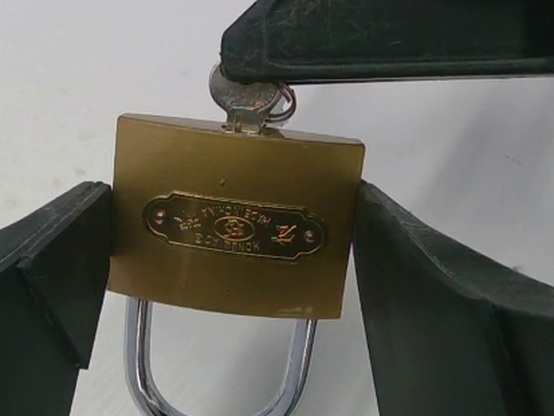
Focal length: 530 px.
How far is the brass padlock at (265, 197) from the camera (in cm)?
13.6
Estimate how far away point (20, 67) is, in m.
0.428
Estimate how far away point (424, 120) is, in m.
0.356
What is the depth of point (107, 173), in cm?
35.1
